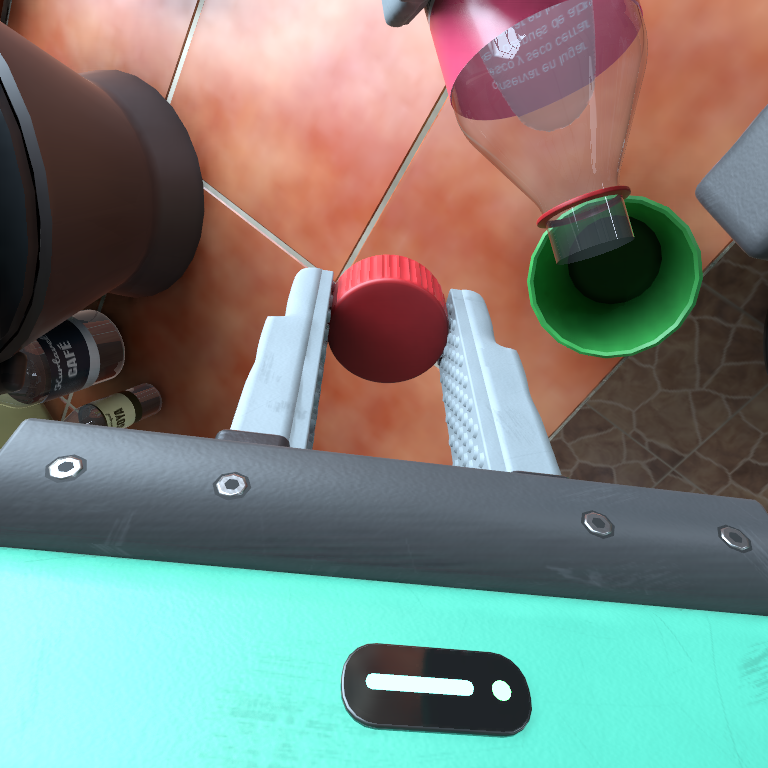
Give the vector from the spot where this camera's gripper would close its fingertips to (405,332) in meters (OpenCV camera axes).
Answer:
(0.005, 0.008, -0.013)

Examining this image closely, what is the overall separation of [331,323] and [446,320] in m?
0.031

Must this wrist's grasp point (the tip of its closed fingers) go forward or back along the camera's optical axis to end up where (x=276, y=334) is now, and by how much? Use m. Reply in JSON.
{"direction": "back", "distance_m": 0.039}

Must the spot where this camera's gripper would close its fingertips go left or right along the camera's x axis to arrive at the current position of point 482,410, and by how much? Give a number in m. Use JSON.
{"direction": "right", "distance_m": 0.020}

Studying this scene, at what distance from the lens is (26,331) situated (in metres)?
0.341

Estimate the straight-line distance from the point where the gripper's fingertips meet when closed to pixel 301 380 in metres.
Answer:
0.058

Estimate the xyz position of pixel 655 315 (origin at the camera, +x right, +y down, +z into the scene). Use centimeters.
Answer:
(14.1, -3.6, 28.5)

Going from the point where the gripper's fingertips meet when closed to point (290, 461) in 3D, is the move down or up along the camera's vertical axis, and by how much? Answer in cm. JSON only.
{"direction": "down", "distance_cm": 3.3}

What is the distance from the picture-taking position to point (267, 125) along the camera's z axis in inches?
16.27

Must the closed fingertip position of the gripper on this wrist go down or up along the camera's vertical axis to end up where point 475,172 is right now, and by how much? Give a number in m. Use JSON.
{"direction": "up", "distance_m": 0.119}

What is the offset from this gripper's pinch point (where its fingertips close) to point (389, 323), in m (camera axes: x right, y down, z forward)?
(0.001, 0.006, -0.015)

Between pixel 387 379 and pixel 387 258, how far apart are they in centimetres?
3.4

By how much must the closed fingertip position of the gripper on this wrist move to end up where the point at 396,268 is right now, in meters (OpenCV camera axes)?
(0.002, -0.008, -0.018)

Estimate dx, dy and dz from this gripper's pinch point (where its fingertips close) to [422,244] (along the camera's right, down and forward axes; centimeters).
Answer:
(2.7, -7.8, 23.0)

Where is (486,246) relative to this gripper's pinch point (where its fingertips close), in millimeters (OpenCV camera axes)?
(70, -72, 214)

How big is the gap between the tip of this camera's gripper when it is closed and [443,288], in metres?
0.242

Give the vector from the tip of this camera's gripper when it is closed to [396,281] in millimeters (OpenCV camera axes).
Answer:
(2, -4, -22)

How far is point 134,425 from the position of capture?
1.850 feet

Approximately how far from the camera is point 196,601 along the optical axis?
58 mm

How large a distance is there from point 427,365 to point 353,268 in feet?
0.112
